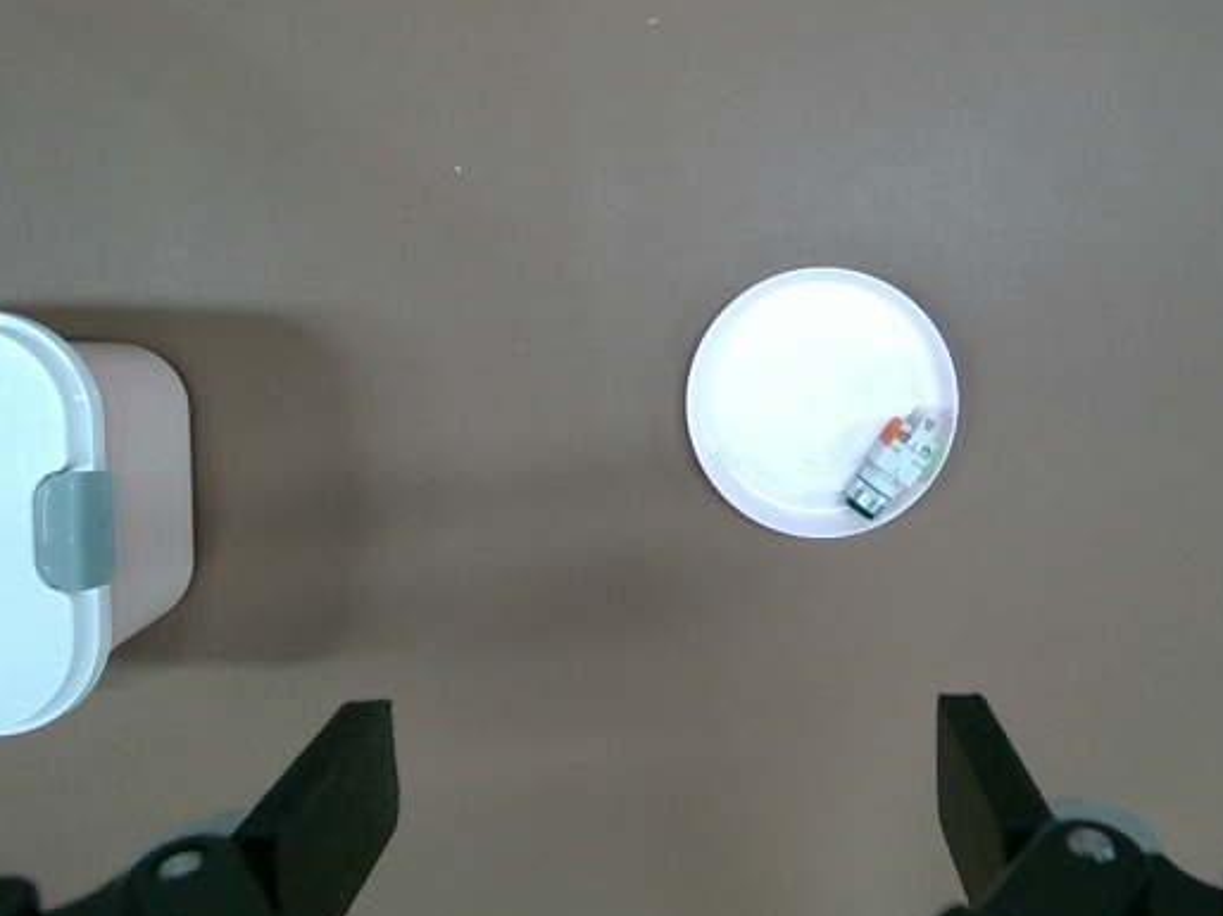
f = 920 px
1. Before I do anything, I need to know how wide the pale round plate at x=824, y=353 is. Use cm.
18.3 cm
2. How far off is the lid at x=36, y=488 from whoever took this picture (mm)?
497 mm
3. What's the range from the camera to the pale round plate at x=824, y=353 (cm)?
63.7 cm
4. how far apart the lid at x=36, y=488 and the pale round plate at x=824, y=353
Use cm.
47.2 cm
